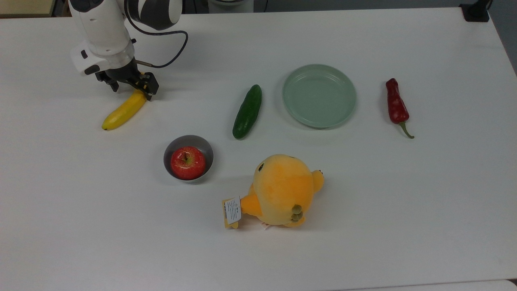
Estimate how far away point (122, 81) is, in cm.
89.2
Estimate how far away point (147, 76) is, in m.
0.864
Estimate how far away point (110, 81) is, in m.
0.909
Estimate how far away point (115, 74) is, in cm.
81.7
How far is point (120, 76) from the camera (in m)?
0.825
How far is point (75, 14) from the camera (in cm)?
64.8
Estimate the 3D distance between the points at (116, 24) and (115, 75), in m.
0.160
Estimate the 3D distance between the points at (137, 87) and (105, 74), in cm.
9.7
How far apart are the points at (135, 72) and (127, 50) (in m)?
0.087
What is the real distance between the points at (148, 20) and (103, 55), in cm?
12.2
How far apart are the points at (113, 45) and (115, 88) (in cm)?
24.2
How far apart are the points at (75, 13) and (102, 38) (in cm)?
6.3
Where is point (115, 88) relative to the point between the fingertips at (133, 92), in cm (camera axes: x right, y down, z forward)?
-4.2, -0.9, -1.0
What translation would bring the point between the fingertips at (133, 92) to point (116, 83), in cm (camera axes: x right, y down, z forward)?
-4.0, -2.3, -1.1
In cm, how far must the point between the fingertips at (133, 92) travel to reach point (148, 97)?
5.4
